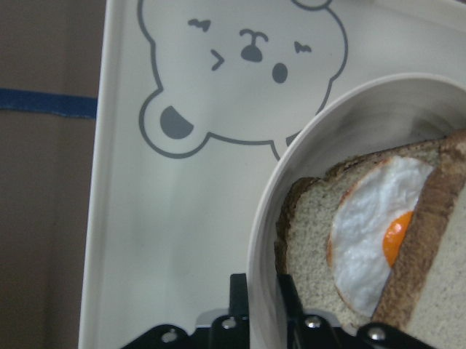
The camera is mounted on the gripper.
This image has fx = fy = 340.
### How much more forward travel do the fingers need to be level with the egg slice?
Approximately 0.021 m

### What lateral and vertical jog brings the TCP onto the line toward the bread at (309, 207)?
0.027 m right and 0.039 m up

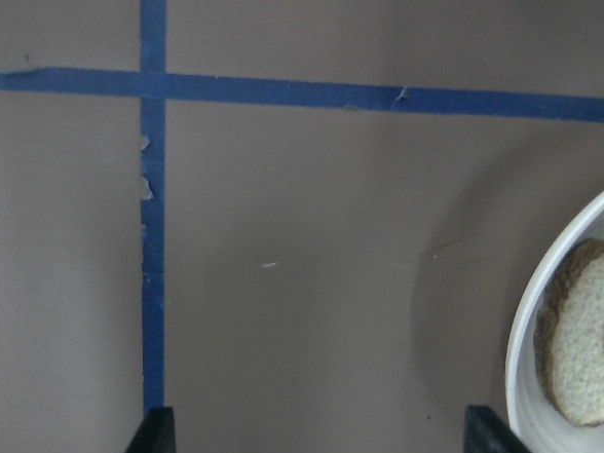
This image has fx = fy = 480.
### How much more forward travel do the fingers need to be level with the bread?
Approximately 0.030 m

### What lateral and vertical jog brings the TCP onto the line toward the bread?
0.102 m right and 0.019 m up

